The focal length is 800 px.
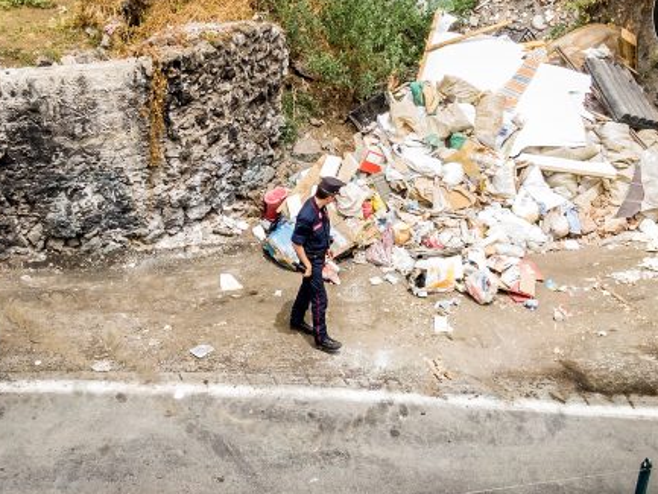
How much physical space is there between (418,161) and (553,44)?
2.91 m

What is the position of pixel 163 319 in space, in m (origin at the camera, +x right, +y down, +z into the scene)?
(-1.67, 0.73, 7.98)

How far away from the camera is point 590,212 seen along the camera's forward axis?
9.51m

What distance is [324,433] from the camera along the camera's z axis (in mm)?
6633

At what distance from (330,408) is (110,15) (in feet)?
19.2

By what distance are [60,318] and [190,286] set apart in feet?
4.64

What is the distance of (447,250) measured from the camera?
884cm

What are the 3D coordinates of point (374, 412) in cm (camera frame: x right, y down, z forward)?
(38, 140, 689)

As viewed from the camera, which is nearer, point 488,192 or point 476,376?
point 476,376

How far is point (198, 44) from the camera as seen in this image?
8.61 m

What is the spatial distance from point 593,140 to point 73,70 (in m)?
6.12

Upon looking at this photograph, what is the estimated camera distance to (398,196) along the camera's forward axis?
31.2ft

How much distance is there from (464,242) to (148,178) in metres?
3.58

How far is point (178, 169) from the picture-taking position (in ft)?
29.3

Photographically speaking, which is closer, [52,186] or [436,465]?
[436,465]

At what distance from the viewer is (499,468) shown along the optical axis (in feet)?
21.0

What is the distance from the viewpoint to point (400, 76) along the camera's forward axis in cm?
1061

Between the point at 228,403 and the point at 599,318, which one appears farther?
the point at 599,318

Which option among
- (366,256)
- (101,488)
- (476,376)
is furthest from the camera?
(366,256)

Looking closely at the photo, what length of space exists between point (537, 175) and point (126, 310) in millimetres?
4951

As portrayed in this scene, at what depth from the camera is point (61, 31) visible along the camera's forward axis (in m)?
9.82

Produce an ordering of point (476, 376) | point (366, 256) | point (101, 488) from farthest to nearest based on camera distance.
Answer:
point (366, 256)
point (476, 376)
point (101, 488)

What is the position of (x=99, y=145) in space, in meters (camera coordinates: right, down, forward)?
(-2.47, -1.10, 8.37)
